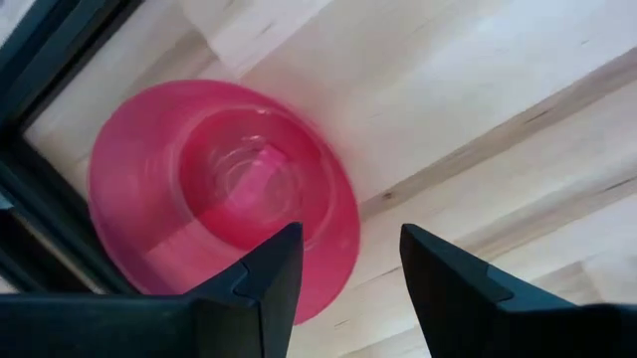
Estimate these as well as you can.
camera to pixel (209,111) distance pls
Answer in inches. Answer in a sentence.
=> Seen from the camera, pixel (209,111) lies at a depth of 6.4 inches.
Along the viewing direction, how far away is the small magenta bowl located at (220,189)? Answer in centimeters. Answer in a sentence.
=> Seen from the camera, the small magenta bowl located at (220,189) lies at a depth of 18.1 centimeters.
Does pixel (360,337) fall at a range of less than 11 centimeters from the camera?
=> no
